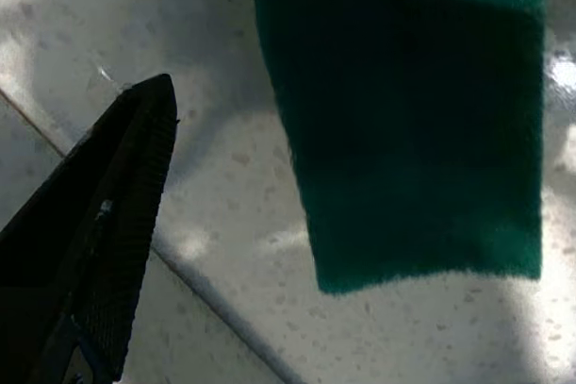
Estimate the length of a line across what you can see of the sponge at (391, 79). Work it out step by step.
Actual span ~ 5.7 cm
Endpoints: (272, 88), (542, 68)
Span in pixels = sqrt((542 - 272)**2 + (88 - 68)**2) = 271 px
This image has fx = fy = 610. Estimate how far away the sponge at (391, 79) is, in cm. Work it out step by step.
Distance = focal length * actual span / span in pixels = 610 * 5.7 / 271 = 12.8 cm
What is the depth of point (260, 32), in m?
0.126
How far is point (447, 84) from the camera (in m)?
0.129
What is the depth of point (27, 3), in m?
0.136
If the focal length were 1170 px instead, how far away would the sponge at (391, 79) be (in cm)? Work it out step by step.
Distance = focal length * actual span / span in pixels = 1170 * 5.7 / 271 = 24.6 cm
